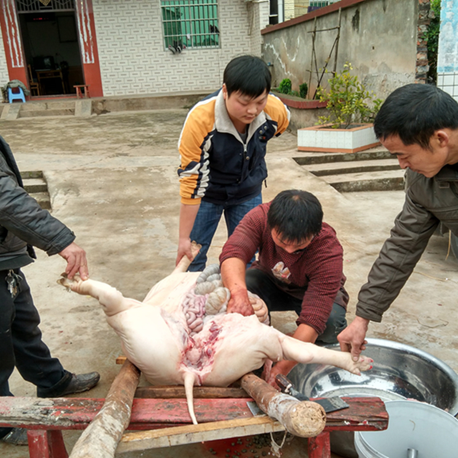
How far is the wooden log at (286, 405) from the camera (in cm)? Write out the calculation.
Edge pixels: (240, 383), (325, 423)
True span ≈ 28.5 cm
Span in pixels = √((325 - 240)² + (423 - 383)²) = 94 px
Focal length ≈ 460 px
Depth = focal length · true span / span in pixels = 460 · 28.5 / 94 = 139.5 cm
